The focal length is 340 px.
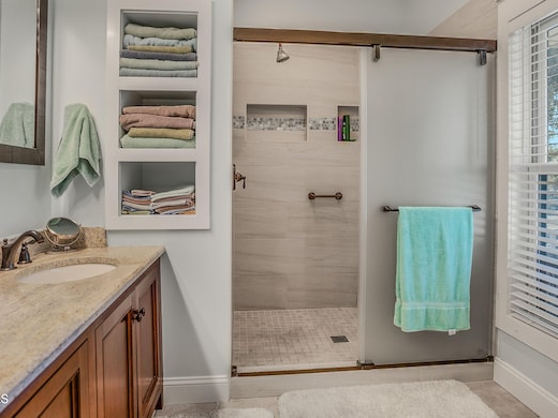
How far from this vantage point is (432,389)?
1.94 metres

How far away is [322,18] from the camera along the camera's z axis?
2981 millimetres

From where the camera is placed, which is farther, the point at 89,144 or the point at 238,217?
the point at 238,217

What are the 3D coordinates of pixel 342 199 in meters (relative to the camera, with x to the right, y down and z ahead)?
(0.58, -0.08, 3.11)

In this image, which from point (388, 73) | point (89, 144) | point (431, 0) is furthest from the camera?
point (431, 0)

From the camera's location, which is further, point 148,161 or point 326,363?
point 326,363

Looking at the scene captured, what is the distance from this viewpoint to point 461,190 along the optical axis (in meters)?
2.06

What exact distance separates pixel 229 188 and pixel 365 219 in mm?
811

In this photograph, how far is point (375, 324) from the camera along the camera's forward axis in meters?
2.05

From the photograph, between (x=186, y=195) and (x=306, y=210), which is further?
(x=306, y=210)

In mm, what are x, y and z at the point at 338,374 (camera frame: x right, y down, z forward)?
(341, 949, 1970)

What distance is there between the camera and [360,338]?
2.07 metres

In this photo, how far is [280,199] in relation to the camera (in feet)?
9.97

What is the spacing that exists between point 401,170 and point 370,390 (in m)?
1.26

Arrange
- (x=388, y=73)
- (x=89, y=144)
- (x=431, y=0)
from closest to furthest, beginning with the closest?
(x=89, y=144) < (x=388, y=73) < (x=431, y=0)

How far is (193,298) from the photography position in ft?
5.97

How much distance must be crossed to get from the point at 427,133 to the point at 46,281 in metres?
2.07

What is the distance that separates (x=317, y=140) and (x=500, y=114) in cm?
141

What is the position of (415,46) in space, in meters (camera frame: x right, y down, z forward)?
(0.79, -0.93, 1.98)

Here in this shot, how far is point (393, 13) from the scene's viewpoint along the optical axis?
120 inches

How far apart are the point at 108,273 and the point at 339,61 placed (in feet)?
8.58

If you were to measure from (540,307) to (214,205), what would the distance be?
5.70ft

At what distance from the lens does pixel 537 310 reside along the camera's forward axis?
1.78 metres
